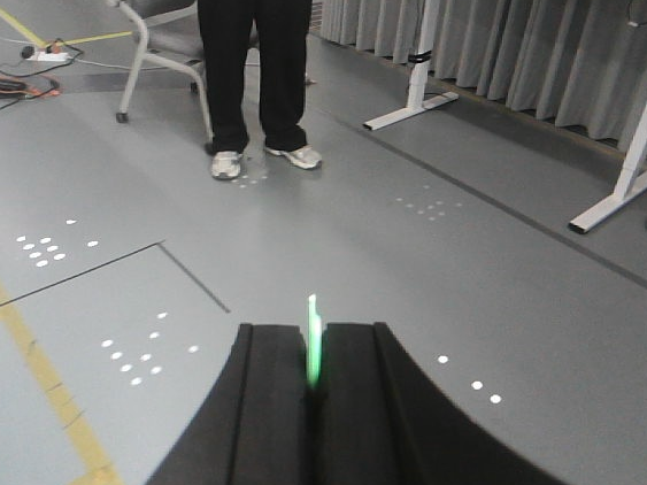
> What distance separates the spot at pixel (475, 478) from the camera?
around 8 centimetres
> I'd like to know which is nearer the camera: the spot at pixel (217, 18) or the spot at pixel (405, 178).
the spot at pixel (217, 18)
> Estimate depth: the spot at pixel (248, 5).
around 187 centimetres
> The spot at pixel (646, 223) is it farther from camera than the spot at pixel (140, 268)? (Y/N)
Y
> If you stretched a string from the spot at pixel (646, 223) straight to the spot at pixel (217, 18), how long would it be?
around 166 centimetres
> For this image, determine the depth of the spot at pixel (328, 456).
around 9 centimetres
